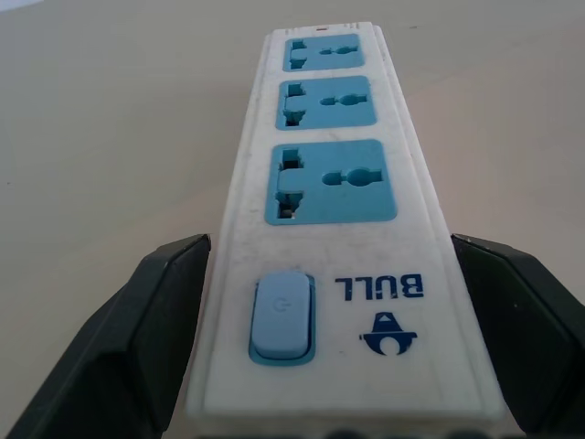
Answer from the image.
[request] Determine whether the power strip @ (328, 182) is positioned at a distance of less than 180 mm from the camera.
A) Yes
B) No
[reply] A
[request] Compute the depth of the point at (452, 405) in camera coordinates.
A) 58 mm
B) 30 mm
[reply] A
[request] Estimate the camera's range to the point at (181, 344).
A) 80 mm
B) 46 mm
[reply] A
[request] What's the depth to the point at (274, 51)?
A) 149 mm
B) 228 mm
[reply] A
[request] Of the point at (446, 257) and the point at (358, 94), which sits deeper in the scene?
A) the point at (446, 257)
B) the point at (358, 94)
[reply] B
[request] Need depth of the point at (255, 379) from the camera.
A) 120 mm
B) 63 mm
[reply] B
